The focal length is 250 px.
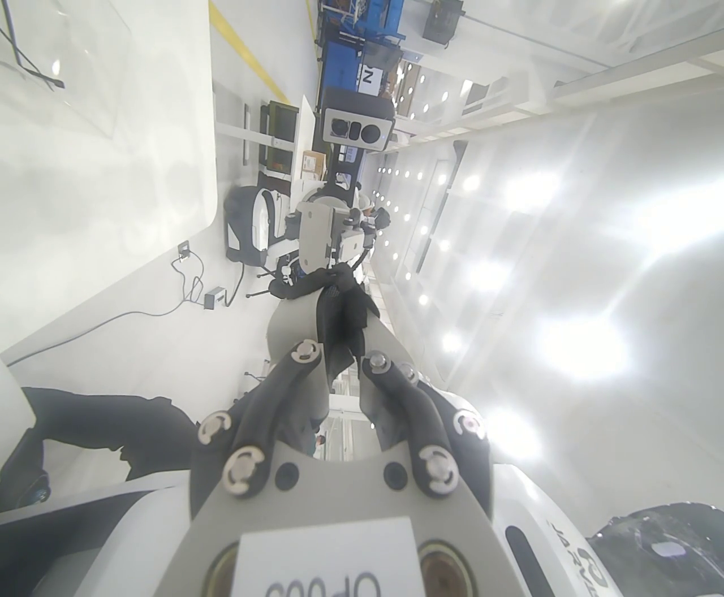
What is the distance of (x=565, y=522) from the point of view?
34.5 centimetres

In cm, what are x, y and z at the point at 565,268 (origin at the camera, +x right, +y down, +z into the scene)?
(318.3, -41.4, 368.8)

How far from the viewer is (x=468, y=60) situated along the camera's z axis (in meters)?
4.250

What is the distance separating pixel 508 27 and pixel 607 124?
2123 millimetres

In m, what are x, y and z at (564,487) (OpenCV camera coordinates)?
(2.938, 2.597, 3.428)

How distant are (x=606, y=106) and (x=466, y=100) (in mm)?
2415

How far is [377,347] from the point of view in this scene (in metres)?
0.101

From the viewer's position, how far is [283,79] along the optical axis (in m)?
2.929

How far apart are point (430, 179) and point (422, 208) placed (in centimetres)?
69.0

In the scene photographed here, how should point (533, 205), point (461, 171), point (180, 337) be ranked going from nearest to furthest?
point (180, 337) < point (533, 205) < point (461, 171)

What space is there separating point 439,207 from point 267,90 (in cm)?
458.0

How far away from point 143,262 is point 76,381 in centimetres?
117.0

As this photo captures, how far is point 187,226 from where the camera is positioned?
0.422 m

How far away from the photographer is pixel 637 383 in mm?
2932

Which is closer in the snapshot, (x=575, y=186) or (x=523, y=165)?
(x=575, y=186)

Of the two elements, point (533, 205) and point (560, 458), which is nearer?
point (560, 458)

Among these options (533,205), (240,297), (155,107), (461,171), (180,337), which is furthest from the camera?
(461,171)

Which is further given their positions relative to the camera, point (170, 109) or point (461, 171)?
point (461, 171)

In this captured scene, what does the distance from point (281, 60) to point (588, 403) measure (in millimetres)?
5603

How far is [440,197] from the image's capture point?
6.053m

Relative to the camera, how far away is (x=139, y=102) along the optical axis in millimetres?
282

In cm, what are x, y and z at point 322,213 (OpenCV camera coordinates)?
(-2.1, -6.5, 19.9)

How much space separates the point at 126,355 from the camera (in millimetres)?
1295
